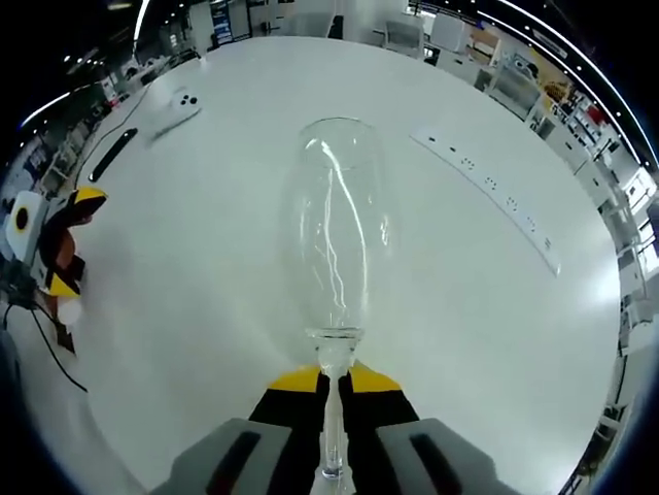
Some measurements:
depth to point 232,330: 159 mm
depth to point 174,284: 171 mm
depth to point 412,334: 163 mm
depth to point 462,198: 223 mm
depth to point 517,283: 183 mm
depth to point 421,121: 289 mm
